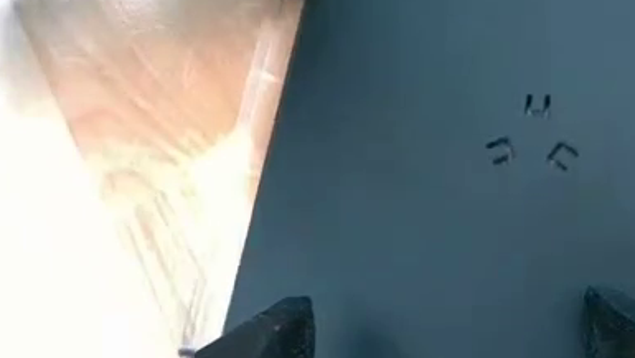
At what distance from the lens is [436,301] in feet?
0.383

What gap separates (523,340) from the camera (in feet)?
0.355

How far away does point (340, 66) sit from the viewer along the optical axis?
14.2 cm

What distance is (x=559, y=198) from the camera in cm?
11.4

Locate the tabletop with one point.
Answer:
(147, 192)

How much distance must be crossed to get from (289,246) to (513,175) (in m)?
0.056

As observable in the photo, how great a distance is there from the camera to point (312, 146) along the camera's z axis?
5.41 inches

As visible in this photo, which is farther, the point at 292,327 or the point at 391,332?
the point at 391,332

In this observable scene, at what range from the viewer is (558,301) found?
0.108 m

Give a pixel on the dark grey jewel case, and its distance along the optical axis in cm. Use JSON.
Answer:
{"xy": [589, 157], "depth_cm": 11.4}

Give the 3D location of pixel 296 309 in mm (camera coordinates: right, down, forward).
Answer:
(-4, 23, 96)

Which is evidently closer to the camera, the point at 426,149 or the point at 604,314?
the point at 604,314

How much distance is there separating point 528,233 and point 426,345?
3.4 centimetres

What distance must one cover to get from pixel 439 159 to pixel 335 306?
0.139 feet

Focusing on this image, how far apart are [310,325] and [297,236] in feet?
0.111

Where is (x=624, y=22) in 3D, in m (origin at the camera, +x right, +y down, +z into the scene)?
(0.073, -0.038, 0.120)

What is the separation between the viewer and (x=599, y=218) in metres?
0.110

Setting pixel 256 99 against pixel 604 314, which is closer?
pixel 604 314

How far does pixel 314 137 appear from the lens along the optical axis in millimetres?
138
